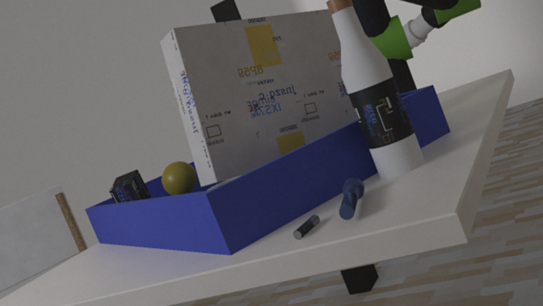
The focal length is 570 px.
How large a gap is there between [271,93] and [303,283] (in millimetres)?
2003

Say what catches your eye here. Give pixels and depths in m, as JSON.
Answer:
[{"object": "box", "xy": [129, 188], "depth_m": 1.061}, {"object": "bottle", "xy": [374, 95], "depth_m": 0.686}, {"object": "battery", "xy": [306, 226], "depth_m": 0.601}, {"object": "bolt", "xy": [350, 197], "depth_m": 0.602}]

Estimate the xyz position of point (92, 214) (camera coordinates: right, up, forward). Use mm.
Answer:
(-350, -120, 1114)

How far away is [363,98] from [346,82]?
0.032 meters

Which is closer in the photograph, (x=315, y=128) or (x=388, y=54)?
(x=315, y=128)

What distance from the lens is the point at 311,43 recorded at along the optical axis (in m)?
0.817

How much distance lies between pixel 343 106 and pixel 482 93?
1.364 ft

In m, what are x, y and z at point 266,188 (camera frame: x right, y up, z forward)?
(-0.006, -0.041, 0.674)

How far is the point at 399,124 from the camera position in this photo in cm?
69.2

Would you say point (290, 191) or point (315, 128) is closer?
point (290, 191)

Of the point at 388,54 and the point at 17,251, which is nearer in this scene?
the point at 388,54

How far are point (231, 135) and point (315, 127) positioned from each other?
133 millimetres

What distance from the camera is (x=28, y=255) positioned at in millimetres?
1972

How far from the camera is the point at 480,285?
1945mm

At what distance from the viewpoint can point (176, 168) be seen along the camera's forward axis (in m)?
1.051

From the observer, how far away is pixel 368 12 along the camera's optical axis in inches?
40.47

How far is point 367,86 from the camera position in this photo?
2.253 feet

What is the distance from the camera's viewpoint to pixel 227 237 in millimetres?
642
